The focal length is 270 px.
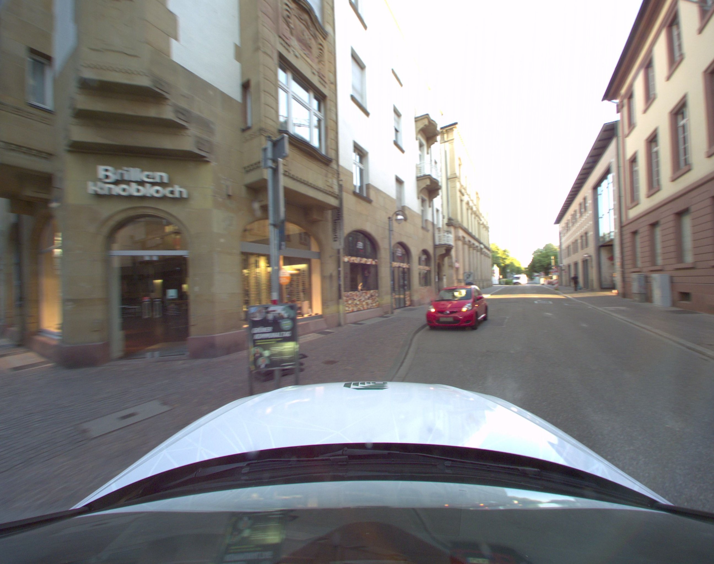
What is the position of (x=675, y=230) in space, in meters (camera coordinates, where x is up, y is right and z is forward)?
(2.11, 13.55, 11.56)

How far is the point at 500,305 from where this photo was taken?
55.4 ft

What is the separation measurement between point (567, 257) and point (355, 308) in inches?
1782

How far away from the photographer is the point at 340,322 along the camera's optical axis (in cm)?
952

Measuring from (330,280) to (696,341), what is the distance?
368 inches

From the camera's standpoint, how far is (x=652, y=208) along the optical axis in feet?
43.7

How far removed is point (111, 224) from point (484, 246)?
46385 mm

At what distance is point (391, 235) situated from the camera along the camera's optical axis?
13.4 meters

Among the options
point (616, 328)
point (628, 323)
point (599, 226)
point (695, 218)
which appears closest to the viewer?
point (616, 328)

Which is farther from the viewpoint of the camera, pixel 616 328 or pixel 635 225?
pixel 635 225

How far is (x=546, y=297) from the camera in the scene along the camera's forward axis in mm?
21601

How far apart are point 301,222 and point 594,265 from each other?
29571mm

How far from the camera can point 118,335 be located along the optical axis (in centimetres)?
581

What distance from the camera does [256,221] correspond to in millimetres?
6807

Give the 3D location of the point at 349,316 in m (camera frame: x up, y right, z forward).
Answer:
(-1.36, -0.47, 10.16)

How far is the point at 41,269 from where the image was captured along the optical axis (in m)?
7.35

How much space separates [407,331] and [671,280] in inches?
514

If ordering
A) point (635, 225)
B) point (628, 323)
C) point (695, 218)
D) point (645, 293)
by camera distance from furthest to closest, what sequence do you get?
point (635, 225)
point (645, 293)
point (695, 218)
point (628, 323)

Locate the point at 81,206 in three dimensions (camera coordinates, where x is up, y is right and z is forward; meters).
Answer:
(1.42, -5.51, 5.25)

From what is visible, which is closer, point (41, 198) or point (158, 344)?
point (41, 198)

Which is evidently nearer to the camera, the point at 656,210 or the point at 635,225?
the point at 656,210

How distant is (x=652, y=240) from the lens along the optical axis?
45.4ft

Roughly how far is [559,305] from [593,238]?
15522 mm
